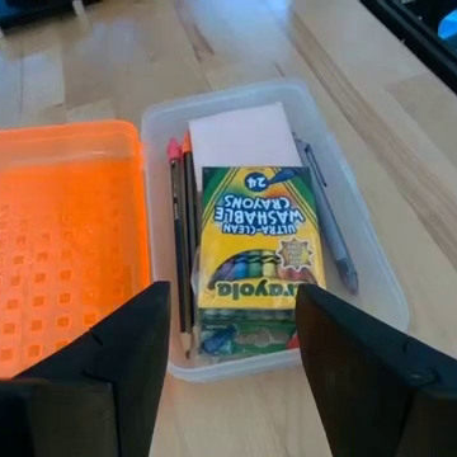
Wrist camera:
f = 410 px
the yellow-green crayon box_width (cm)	7
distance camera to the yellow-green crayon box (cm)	24
